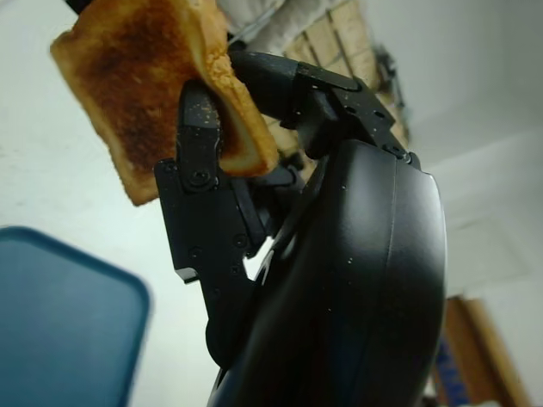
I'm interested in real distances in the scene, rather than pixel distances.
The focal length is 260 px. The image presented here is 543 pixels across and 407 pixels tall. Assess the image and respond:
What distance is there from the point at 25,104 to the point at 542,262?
157.81 inches

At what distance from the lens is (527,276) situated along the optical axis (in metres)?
2.773

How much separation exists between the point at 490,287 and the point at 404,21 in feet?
9.956

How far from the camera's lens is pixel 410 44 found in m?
2.829

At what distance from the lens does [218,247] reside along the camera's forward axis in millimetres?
72

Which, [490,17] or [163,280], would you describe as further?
[490,17]

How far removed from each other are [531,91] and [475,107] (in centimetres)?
52.2

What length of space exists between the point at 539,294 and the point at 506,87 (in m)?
2.293

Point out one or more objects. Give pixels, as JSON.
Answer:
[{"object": "toast", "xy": [157, 89]}]

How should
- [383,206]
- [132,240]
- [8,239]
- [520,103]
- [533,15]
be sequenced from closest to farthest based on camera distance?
[383,206] → [8,239] → [132,240] → [533,15] → [520,103]

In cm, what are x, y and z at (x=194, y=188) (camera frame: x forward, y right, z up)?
(7.7, -2.3, 0.5)

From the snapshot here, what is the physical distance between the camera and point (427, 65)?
2.953 m

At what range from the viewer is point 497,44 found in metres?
2.712

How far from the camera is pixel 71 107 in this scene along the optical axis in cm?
29.6

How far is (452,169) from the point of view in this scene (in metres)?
2.958

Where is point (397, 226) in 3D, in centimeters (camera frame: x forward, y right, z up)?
(6.2, 2.9, -0.5)

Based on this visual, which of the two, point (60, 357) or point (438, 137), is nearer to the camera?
point (60, 357)

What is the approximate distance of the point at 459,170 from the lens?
295.4 centimetres
